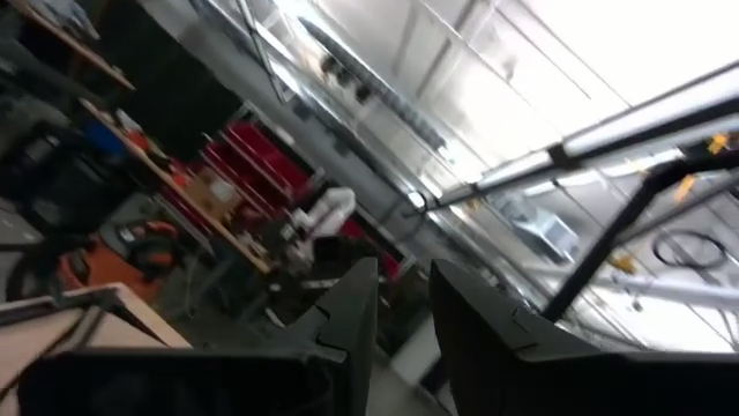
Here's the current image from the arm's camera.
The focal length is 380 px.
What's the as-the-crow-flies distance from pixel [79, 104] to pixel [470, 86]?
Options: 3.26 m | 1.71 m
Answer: 3.26 m
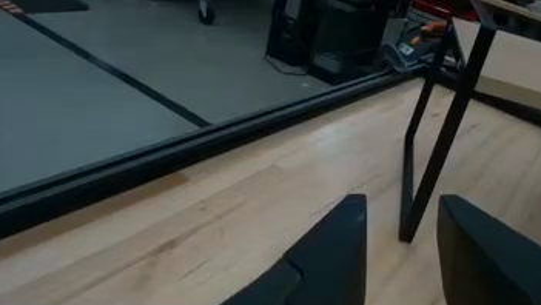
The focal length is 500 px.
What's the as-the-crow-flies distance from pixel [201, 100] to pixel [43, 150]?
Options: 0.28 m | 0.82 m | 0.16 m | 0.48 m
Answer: 0.82 m
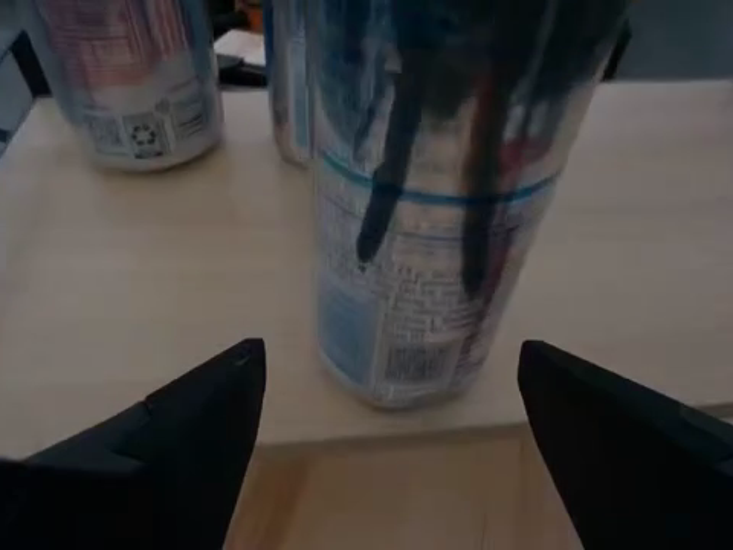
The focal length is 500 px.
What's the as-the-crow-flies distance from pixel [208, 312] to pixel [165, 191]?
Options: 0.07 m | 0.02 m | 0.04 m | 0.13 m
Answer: 0.07 m
